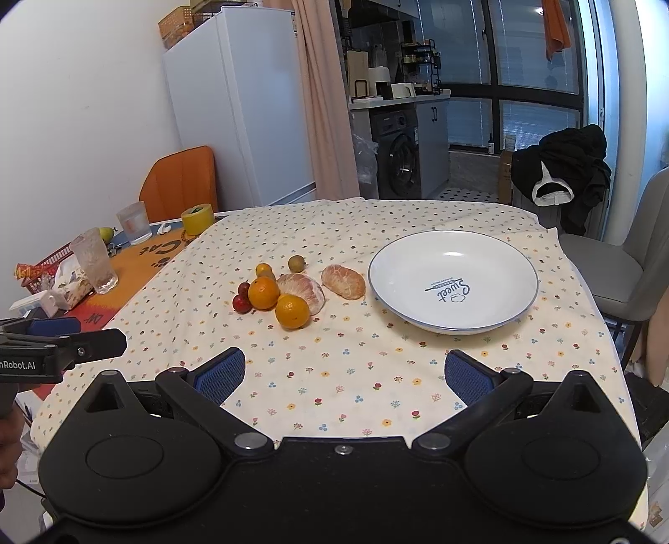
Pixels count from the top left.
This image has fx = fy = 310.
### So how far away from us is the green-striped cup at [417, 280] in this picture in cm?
I can't tell, because I don't see any green-striped cup.

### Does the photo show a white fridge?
yes

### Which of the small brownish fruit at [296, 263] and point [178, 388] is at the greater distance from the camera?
The small brownish fruit at [296, 263] is more distant.

